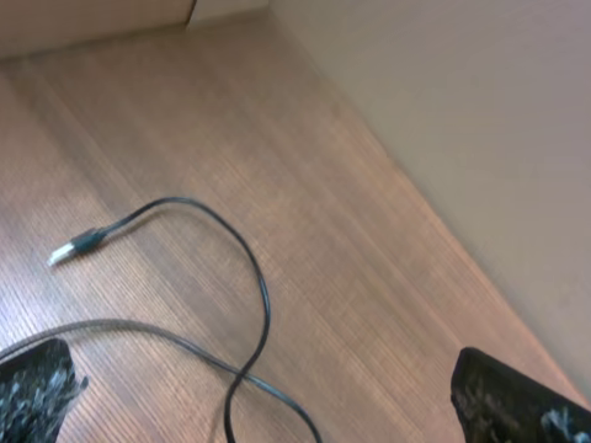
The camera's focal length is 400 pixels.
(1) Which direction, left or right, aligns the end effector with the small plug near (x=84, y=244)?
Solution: left
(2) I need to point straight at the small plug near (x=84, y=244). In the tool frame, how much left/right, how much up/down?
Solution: 11.5 cm left, 5.0 cm down
